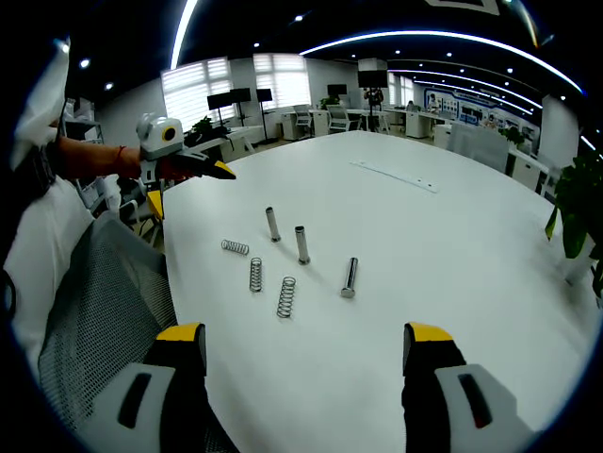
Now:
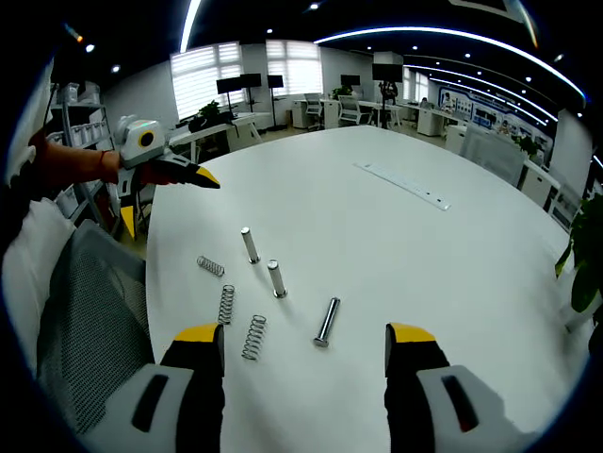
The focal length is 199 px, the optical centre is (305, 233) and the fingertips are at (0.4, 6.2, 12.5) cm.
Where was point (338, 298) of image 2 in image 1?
[356, 258]
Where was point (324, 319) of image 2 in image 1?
[347, 274]
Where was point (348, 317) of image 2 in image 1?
[366, 273]
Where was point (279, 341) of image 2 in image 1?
[308, 298]
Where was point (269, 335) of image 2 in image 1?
[299, 294]
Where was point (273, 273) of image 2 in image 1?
[300, 237]
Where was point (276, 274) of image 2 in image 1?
[302, 238]
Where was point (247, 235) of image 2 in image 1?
[270, 211]
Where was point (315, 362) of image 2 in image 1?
[344, 311]
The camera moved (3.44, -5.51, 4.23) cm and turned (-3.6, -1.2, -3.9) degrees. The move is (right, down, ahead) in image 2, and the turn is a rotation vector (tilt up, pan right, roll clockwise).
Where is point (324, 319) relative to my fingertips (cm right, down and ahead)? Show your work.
In image 1: (347, 274)
Lens distortion: too large to triangulate
Depth ≈ 20.9 cm
Right of the camera ≈ 2.2 cm
Down from the camera ≈ 9.6 cm
Offset = (right, down, depth) − fingertips = (2.2, 9.6, 20.9) − (0.4, 6.2, 12.5) = (1.8, 3.4, 8.4) cm
If I closed now, would that point be between the fingertips? no
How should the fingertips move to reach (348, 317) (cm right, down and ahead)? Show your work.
In image 1: (366, 273)
Lens distortion: too large to triangulate
Depth ≈ 21.5 cm
Right of the camera ≈ 5.0 cm
Down from the camera ≈ 9.8 cm
Offset = (right, down, depth) − fingertips = (5.0, 9.8, 21.5) − (0.4, 6.2, 12.5) = (4.6, 3.6, 9.0) cm
If I closed now, would that point be between the fingertips? no
